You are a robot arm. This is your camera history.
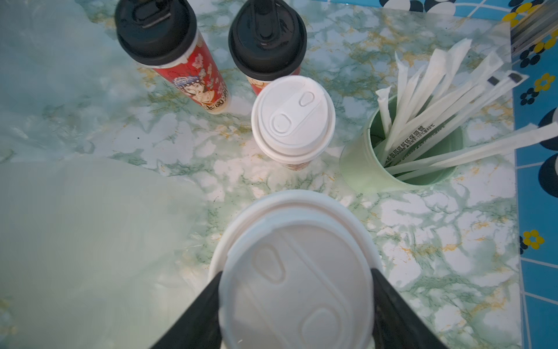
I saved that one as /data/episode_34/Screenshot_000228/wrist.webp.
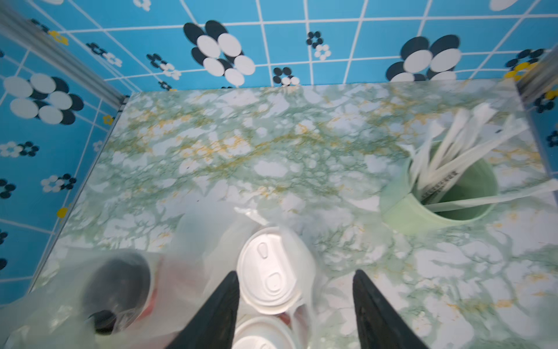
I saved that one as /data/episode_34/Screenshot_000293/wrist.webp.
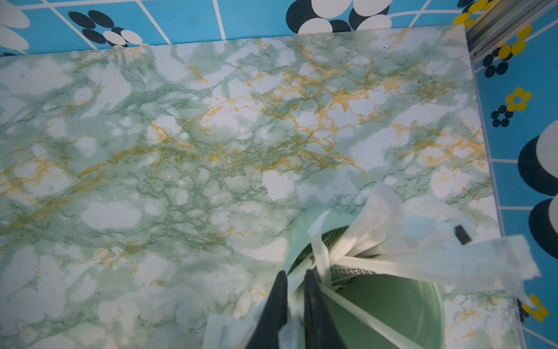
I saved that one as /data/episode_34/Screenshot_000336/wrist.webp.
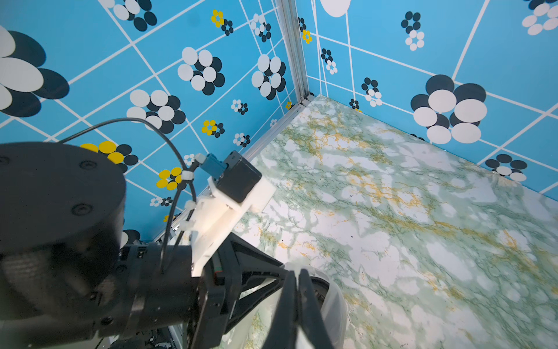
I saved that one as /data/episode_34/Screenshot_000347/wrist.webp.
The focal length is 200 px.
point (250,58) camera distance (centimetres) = 54.5
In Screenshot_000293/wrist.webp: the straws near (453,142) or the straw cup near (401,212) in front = straws
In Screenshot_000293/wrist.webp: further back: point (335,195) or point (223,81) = point (223,81)
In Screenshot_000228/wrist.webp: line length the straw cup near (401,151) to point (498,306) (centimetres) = 31.6
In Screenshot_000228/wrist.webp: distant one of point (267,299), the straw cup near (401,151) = straw cup near (401,151)
